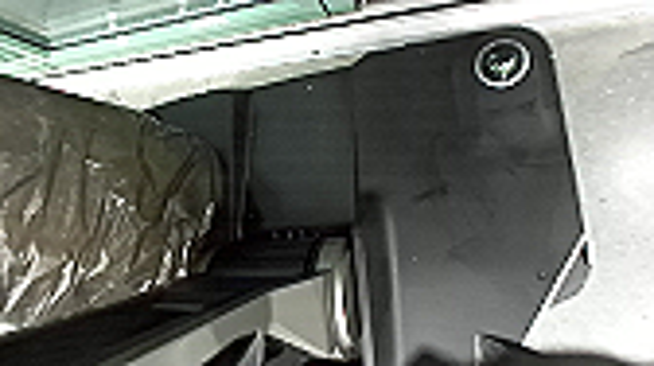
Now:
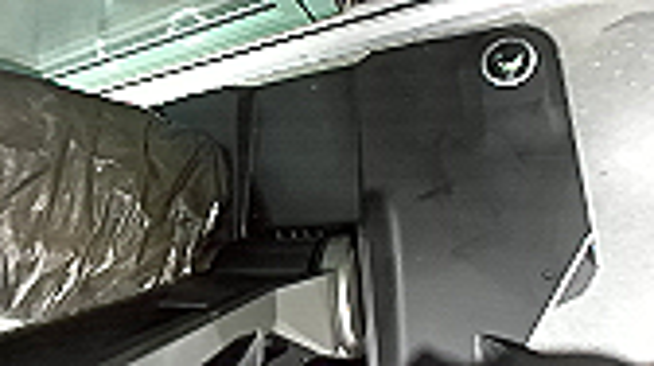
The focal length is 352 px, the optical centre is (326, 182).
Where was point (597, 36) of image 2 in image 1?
[613, 62]
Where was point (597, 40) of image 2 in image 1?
[613, 66]
